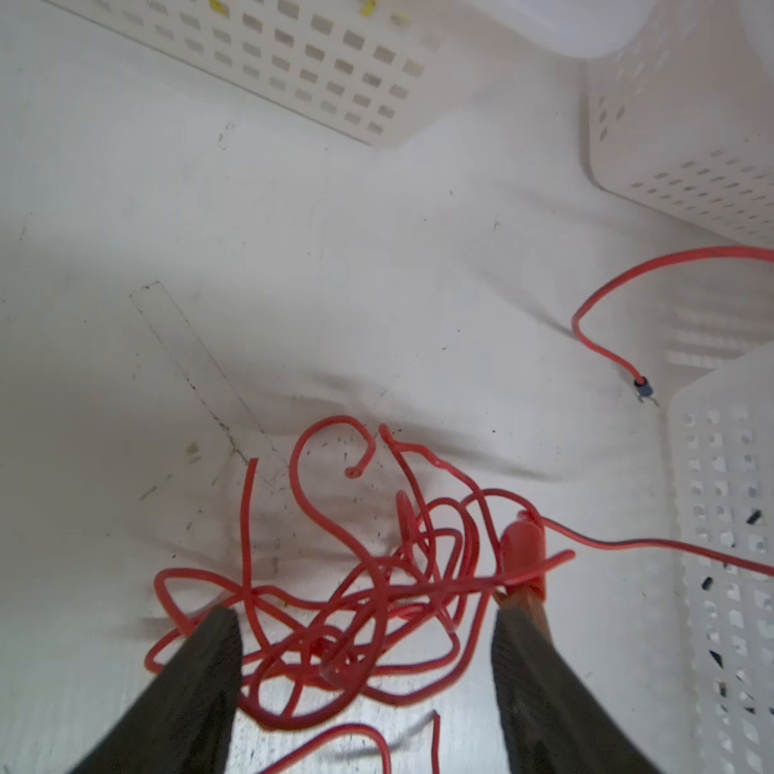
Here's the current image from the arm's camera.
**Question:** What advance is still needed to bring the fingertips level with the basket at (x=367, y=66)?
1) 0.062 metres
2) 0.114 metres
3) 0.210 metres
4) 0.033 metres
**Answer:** 2)

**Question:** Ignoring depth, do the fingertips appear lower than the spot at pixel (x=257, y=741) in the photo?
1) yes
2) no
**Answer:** 2)

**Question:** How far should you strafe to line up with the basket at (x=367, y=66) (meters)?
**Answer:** 0.002 metres to the right

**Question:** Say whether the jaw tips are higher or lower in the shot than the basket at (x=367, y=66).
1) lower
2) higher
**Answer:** 1)

